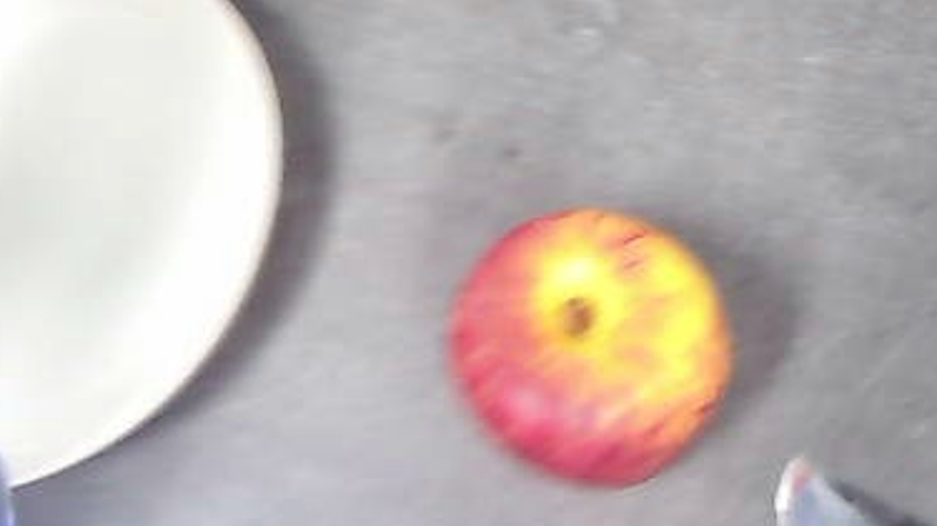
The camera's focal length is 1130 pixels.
Input: Looking down from my wrist, is the yellow plate at column 8, row 209 off to my left?
A: Yes
B: No
Output: A
Input: How should I move, left or right, to get my gripper in line with the apple at column 592, row 344?
A: right
B: left
Output: A
Input: Tool tip moves 600 millimeters along its heading. Still short of the yellow plate at column 8, row 209 afterwards?
A: Yes
B: No
Output: B
